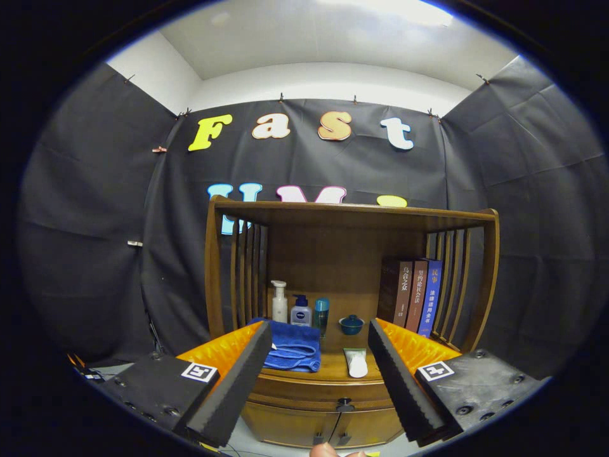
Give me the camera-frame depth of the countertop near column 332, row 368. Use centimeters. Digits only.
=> 34.2
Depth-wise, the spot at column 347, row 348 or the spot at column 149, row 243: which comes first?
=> spot at column 347, row 348
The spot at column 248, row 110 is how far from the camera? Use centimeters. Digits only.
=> 116.9
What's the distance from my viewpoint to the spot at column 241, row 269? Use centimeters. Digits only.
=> 47.5
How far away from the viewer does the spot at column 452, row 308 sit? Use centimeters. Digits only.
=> 39.7
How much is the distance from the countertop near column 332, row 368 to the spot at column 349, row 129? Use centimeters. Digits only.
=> 129.3
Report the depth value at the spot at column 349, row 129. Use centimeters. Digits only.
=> 109.9
